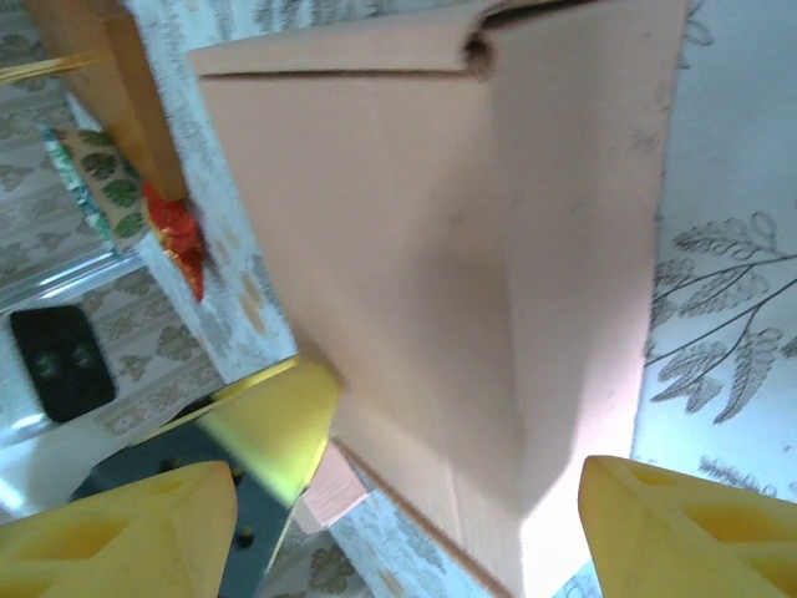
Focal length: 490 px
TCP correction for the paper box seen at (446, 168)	right: 5 mm, up: 59 mm
